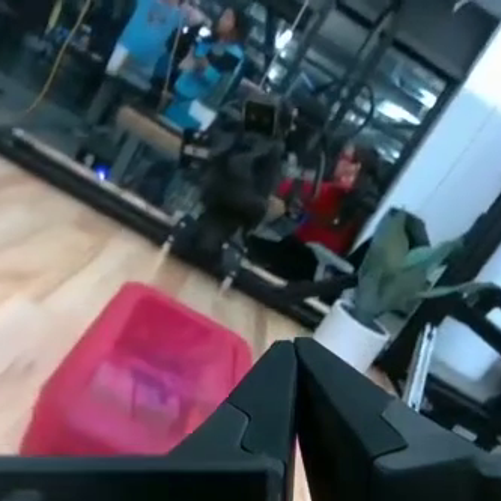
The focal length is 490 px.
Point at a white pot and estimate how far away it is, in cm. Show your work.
Location: (355, 343)
Edges: (326, 317), (377, 354)
Size in pixels = √((377 − 326)² + (354 − 317)²) = 63 px
Real size ≈ 9.1 cm
Distance from the camera = focal length × real size ÷ size in pixels = 490 × 9.1 ÷ 63 = 70.8 cm
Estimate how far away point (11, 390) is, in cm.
34.0
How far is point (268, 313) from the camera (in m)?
0.767
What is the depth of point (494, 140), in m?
3.921
